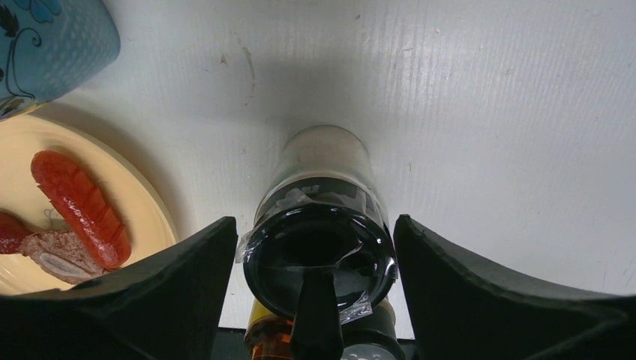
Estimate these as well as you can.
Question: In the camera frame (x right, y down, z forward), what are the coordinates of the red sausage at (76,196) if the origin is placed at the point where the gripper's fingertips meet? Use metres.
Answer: -0.162, -0.008, 0.067

